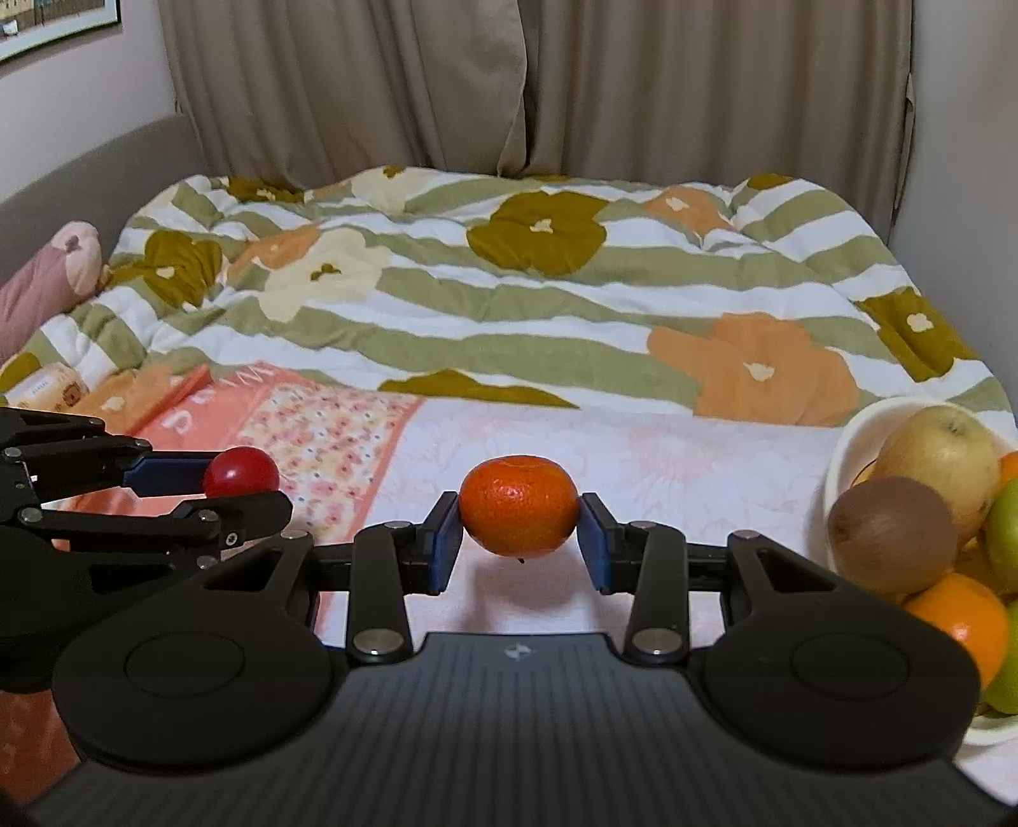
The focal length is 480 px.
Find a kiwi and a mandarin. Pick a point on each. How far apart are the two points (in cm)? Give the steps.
Kiwi: at (891, 534), depth ≈ 11.6 cm
Mandarin: at (518, 505), depth ≈ 12.7 cm
Difference across the image ≈ 12.5 cm
Depth difference = 12.7 − 11.6 = 1.1 cm
Distance = √(difference across the image² + depth difference²) = √(12.5² + 1.1²) = 12.5 cm
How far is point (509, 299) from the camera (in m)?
0.681
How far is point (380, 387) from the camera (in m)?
0.571
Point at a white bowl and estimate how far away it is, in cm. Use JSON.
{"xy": [849, 439], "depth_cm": 18.3}
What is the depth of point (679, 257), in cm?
67.2
